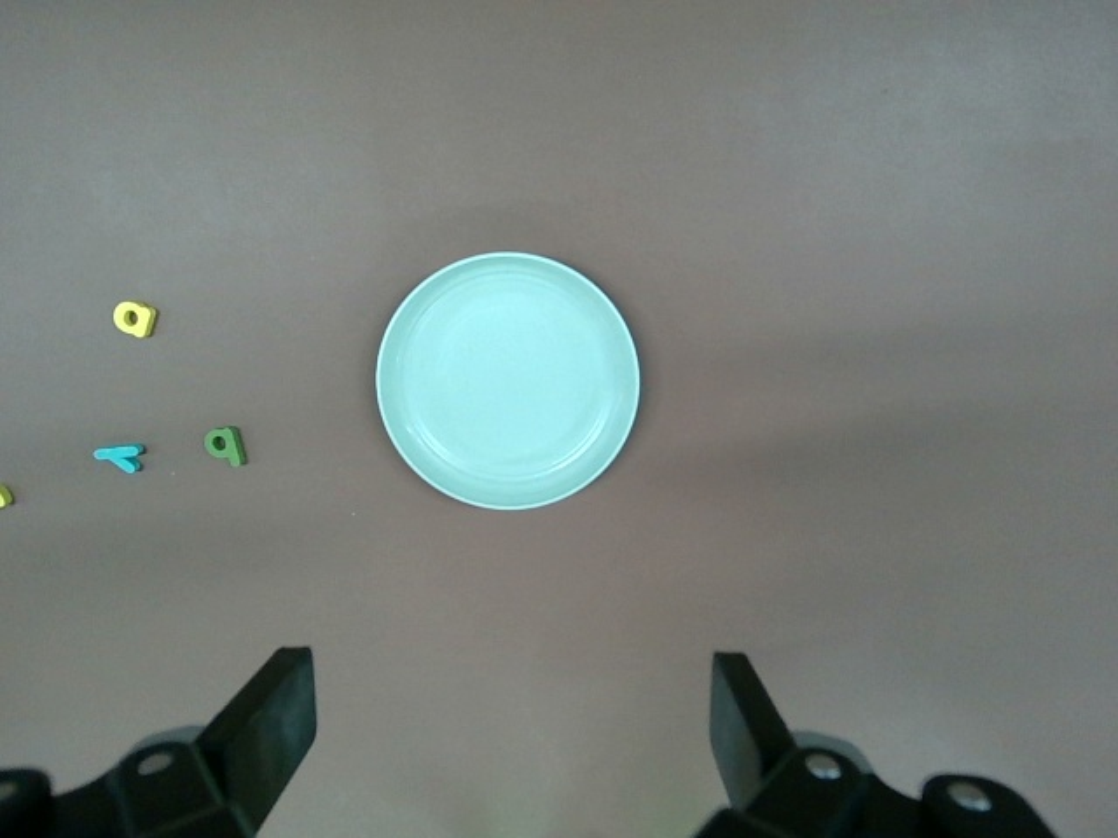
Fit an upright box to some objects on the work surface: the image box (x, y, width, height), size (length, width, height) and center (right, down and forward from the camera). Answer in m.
light blue plate: [376, 253, 263, 257], [0.194, 0.193, 0.019], [-0.039, -0.027, 0.526] m

